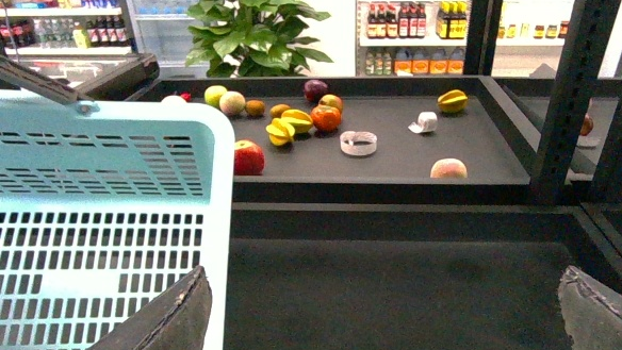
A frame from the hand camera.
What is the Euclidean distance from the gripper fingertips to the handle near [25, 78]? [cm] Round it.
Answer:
about 34 centimetres
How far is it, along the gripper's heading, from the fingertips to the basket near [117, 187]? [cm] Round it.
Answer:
about 32 centimetres
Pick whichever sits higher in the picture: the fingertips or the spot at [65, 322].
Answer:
the fingertips
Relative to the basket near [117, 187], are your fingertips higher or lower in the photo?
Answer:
lower
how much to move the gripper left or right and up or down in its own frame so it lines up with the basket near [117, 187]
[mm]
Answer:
257 millimetres to the left, 170 millimetres down
